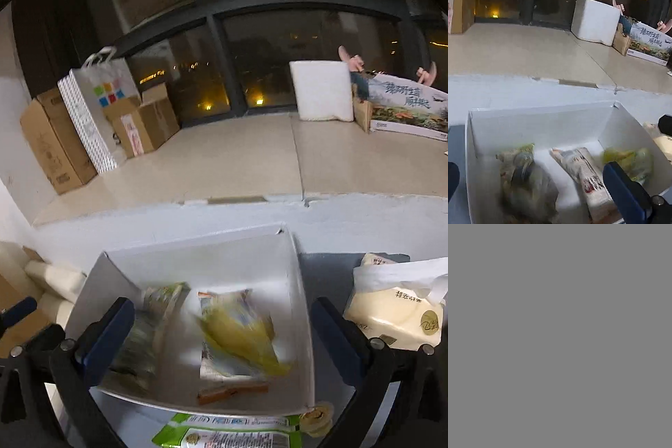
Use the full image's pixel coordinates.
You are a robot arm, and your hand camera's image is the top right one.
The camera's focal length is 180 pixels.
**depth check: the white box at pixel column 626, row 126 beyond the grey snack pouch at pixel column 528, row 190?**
Yes

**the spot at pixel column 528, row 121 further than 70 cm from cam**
No

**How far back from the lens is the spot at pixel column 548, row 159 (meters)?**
0.33 m

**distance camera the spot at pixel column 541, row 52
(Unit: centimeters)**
47 cm

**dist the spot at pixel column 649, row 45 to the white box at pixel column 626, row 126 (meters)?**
0.55 m

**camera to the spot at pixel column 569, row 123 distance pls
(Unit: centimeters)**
33 cm

